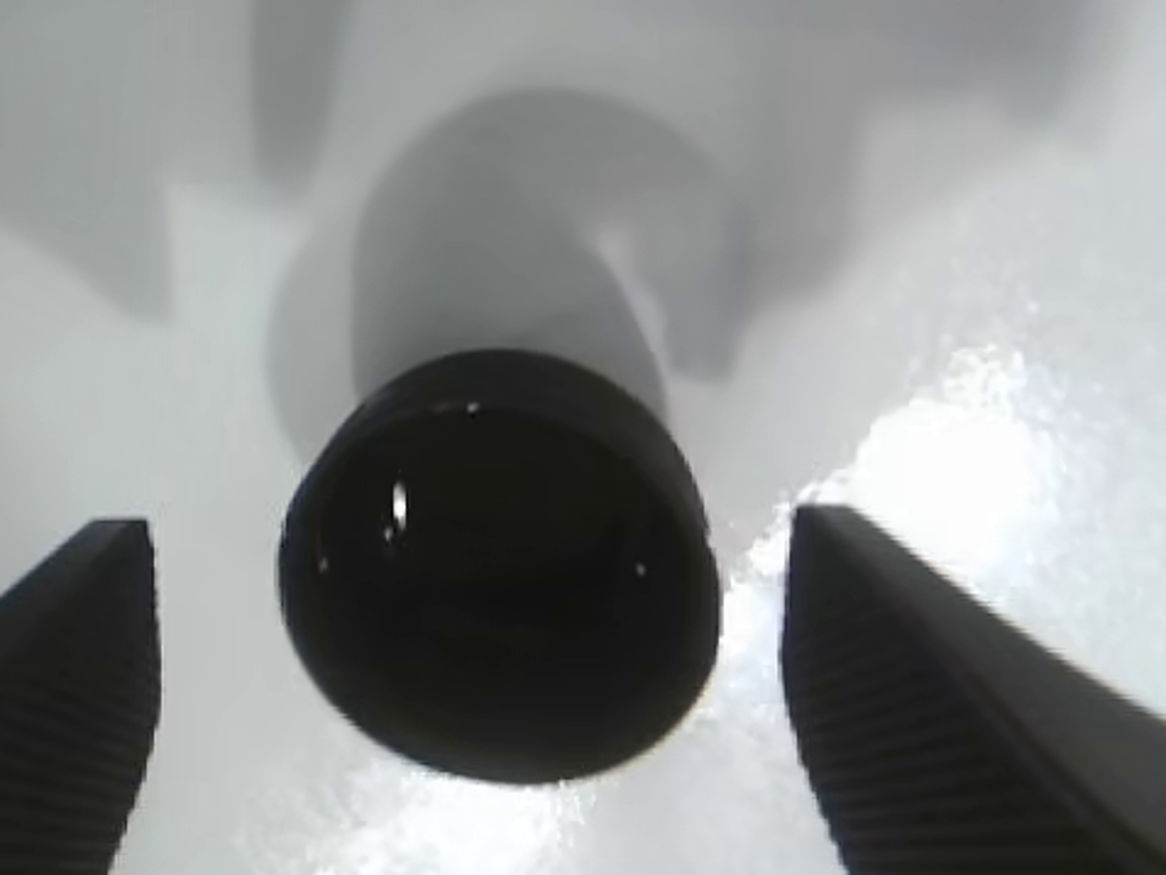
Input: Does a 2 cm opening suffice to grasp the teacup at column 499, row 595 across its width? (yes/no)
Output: no
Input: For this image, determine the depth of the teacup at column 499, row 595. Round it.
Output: Roughly 17 cm.
